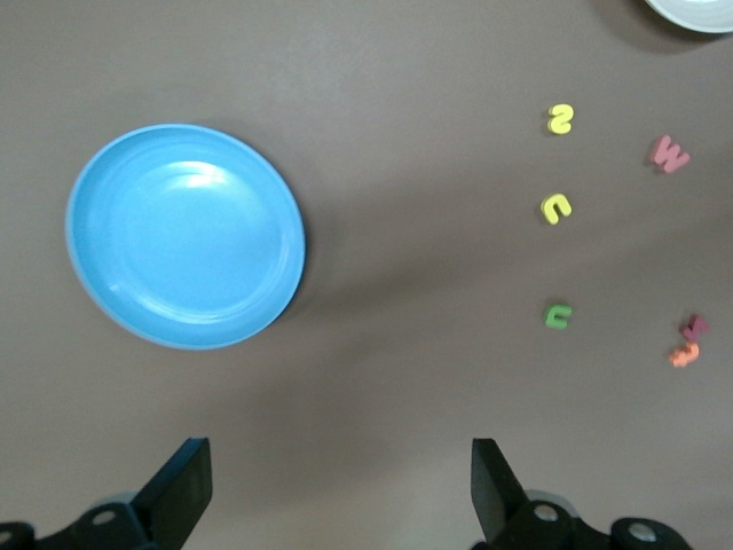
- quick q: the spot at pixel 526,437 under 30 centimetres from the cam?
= no
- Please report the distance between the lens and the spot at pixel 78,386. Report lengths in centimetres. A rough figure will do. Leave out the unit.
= 43
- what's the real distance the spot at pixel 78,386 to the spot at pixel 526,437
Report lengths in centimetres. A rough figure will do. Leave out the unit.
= 47
